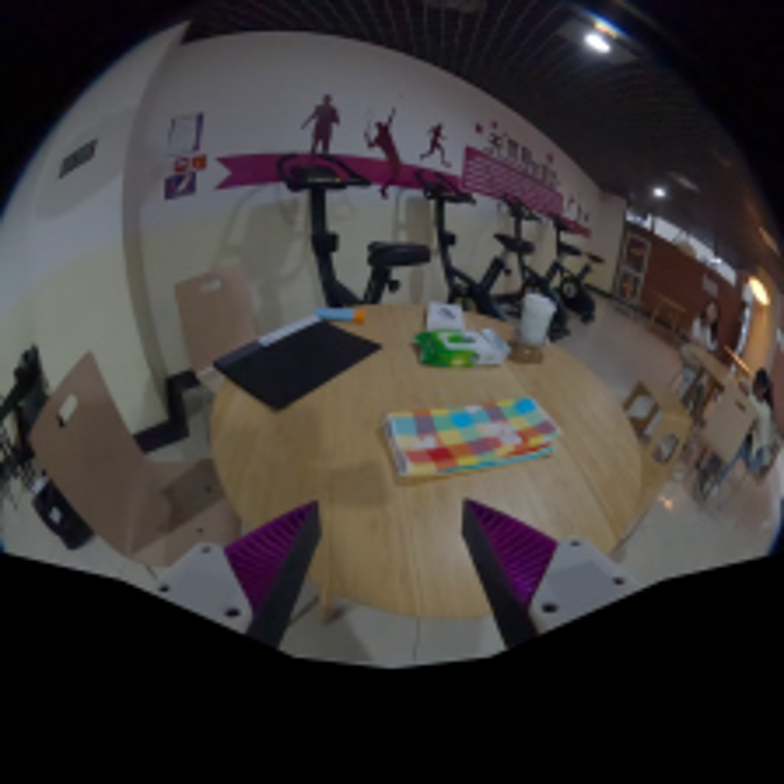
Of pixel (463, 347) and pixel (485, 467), pixel (485, 467) is lower.
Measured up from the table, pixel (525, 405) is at 0.9 inches.
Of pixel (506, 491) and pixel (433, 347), pixel (433, 347) is higher.
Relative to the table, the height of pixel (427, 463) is 0.6 inches.
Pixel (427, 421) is 0.6 inches above the table.
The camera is 13.3 inches above the table.
